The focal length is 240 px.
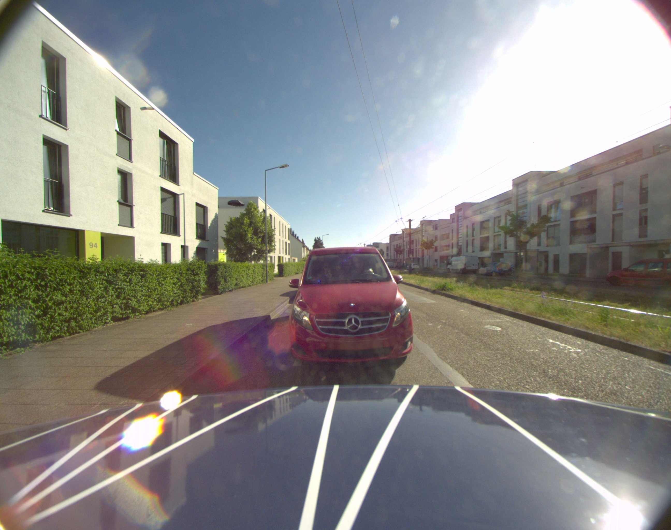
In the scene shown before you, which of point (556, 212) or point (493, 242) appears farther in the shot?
point (493, 242)

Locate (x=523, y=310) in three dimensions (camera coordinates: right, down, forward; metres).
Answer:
(5.20, 1.20, 6.57)

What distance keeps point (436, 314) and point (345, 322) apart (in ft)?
16.9

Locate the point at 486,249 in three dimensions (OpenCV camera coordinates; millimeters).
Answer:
(25135, -3073, 39481)

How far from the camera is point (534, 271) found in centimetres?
2741

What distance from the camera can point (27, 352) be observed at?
13.9 feet

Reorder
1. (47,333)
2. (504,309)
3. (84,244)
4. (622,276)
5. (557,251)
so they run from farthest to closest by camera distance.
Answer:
(557,251) > (622,276) > (84,244) > (504,309) > (47,333)

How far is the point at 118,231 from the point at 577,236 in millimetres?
37536

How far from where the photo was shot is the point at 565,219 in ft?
85.3

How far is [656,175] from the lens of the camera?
18.6 meters

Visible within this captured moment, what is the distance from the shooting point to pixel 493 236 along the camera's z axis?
3768 centimetres

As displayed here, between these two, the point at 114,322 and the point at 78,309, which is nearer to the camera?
the point at 78,309

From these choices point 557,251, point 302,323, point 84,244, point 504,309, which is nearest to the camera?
point 302,323

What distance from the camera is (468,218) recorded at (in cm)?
4466

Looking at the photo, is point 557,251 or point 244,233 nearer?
point 244,233

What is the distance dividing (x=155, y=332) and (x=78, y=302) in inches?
57.8

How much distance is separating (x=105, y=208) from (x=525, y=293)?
18.8 m

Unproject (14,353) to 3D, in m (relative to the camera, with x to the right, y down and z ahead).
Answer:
(-5.33, 1.42, 3.89)

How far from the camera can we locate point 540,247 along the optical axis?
95.4ft

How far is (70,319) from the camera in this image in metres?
4.60

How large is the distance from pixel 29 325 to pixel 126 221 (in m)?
7.63

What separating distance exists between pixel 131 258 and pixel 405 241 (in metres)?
77.2

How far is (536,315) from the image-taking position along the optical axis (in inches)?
234
